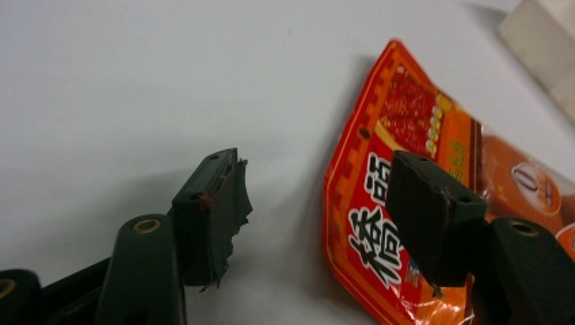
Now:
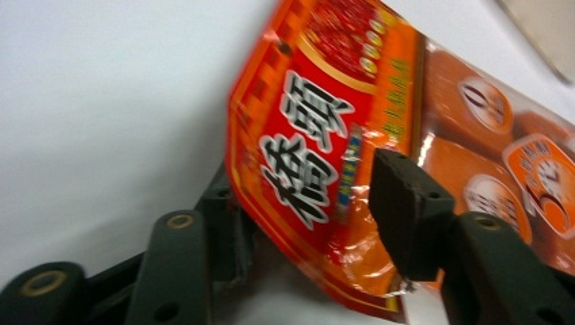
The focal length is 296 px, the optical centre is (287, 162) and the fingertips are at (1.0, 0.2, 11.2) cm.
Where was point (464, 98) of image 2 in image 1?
[515, 181]
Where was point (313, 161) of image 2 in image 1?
[389, 229]
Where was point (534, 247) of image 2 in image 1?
out of view
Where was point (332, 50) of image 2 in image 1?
[401, 133]
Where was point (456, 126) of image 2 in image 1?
[508, 206]
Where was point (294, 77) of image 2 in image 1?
[373, 158]
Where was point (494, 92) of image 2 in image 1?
[543, 177]
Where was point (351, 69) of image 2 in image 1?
[416, 150]
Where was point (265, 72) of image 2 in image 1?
[351, 155]
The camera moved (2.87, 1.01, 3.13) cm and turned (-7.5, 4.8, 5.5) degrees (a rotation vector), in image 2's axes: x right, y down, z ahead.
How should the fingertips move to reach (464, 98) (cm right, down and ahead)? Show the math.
Match in image 1: (515, 181)
Lens distortion: small
Corrected for the turn = (515, 181) rotated by (7.5, -4.8, -5.5) degrees = (478, 123)
Parallax in y = 123 - 98 = 25 px
Pixels from centre = 123 - 162 = -39 px
Depth = (focal length × move down - pixels from centre × move ahead) / parallax = (296 × 1.01 - (-39) × 3.13) / 25 = (298.96 - (-122.07)) / 25 = 421.03 / 25 = 16.8 cm
Right of the camera ≈ 10.2 cm
Down from the camera ≈ -3.7 cm
Offset = (right, down, depth) - fingertips = (10.2, -3.7, 16.8) - (1.0, 0.2, 11.2) = (9.2, -3.9, 5.6) cm
Between the fingers? no
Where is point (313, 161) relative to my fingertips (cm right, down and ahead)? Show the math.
Match in image 1: (389, 229)
Lens distortion: small
Corrected for the turn = (389, 229) rotated by (7.5, -4.8, -5.5) degrees = (364, 180)
Parallax in x = 364 - 313 = 51 px
Pixels from centre = 364 - 287 = 77 px
Depth = (focal length × move right - pixels from centre × move ahead) / parallax = (296 × 2.87 - 77 × 3.13) / 51 = (849.52 - 241.01) / 51 = 608.51 / 51 = 11.9 cm
Right of the camera = (x - centre x) × depth / focal length = (313 - 287) × 11.9 / 296 = 1.0 cm
Down from the camera = (y - centre y) × depth / focal length = (161 - 162) × 11.9 / 296 = 0.0 cm
Offset = (right, down, depth) - fingertips = (1.0, 0.0, 11.9) - (1.0, 0.2, 11.2) = (0.0, -0.2, 0.7) cm
Between the fingers? maybe
